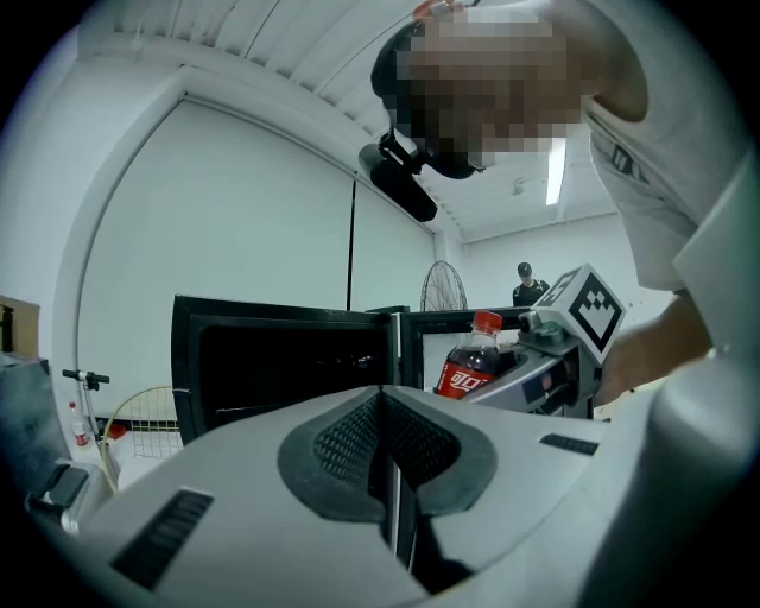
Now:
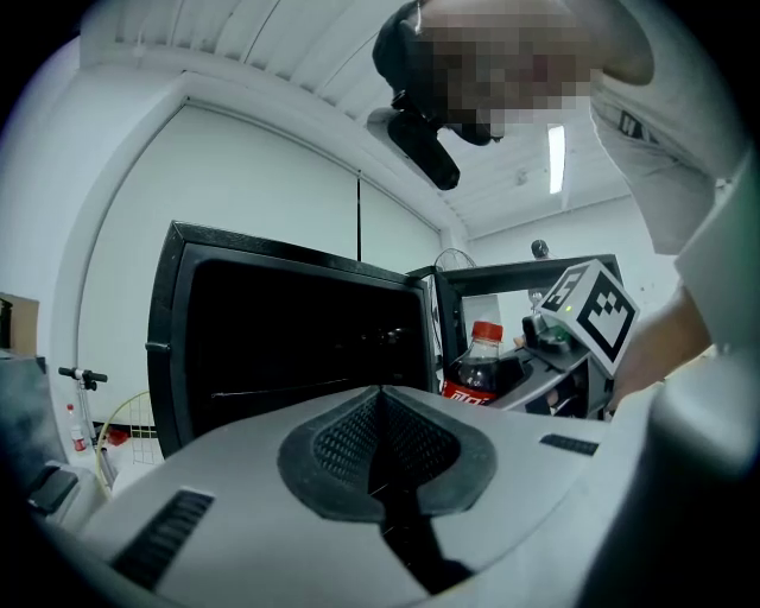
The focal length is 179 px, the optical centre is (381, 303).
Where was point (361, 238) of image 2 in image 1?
[353, 244]
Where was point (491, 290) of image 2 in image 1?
[450, 331]
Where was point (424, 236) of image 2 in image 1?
[418, 239]
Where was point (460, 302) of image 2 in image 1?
[421, 338]
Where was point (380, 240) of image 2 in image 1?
[373, 246]
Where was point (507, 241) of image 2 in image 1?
[502, 248]
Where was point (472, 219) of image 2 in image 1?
[467, 223]
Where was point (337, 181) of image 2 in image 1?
[333, 183]
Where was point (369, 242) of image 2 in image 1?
[362, 249]
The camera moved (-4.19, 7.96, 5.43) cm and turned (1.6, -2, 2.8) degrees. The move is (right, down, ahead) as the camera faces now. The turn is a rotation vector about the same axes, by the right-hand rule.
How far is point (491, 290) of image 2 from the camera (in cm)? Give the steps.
Same point in image 1: (450, 331)
Lens distortion: too large to triangulate
Depth: about 28.6 cm
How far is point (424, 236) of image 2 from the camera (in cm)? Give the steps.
Same point in image 1: (418, 239)
Lens distortion: small
With the camera's turn undone = (418, 239) rotated by (-1.6, 2, -2.8) degrees = (421, 242)
Parallax in y = 242 - 236 = 6 px, too small to triangulate
Depth: about 238.8 cm
